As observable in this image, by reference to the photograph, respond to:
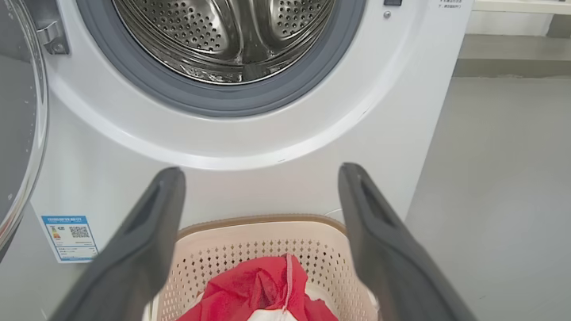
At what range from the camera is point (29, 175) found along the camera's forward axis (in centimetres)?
30.9

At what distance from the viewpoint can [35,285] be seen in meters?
0.659

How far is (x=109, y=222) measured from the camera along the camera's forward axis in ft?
2.009

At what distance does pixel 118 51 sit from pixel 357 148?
34.8cm

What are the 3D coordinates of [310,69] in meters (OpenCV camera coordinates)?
(0.033, -0.119, 0.501)

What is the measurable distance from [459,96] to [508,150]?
0.294 meters

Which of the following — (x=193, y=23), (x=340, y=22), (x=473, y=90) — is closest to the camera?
(x=340, y=22)

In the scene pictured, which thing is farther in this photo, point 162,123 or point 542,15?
point 542,15

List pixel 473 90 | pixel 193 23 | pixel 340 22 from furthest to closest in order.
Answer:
pixel 473 90 → pixel 193 23 → pixel 340 22

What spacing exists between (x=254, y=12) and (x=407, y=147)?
16.81 inches

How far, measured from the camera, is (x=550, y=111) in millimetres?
1196

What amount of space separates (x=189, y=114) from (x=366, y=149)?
10.11 inches

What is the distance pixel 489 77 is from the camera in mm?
1370

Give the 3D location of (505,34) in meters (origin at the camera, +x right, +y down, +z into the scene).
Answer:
(0.949, -0.540, 1.626)

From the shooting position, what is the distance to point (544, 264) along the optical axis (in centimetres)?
72.1

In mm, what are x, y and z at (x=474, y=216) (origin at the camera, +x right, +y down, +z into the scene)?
(383, 114, 815)

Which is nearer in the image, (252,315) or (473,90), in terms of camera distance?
(252,315)

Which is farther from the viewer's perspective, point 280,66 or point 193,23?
point 193,23

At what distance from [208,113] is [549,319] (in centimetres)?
61.3

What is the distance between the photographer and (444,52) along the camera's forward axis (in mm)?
483

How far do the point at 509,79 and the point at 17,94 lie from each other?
1.536 meters

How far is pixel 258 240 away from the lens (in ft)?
2.053

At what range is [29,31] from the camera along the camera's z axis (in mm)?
275
